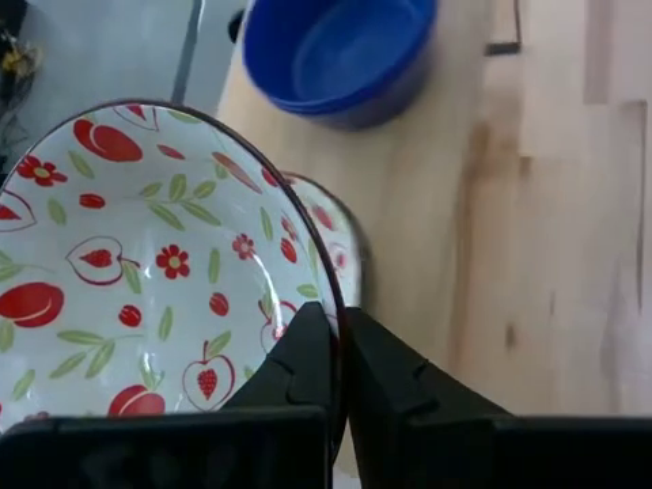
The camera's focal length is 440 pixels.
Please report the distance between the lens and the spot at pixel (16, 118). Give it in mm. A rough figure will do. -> 2258
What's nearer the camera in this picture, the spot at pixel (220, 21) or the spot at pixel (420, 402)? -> spot at pixel (420, 402)
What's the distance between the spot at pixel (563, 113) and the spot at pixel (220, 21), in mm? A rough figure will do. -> 1695
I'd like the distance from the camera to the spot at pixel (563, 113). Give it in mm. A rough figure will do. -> 391
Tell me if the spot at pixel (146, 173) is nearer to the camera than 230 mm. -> yep
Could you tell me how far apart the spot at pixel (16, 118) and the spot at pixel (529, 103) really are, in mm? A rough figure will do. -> 2673
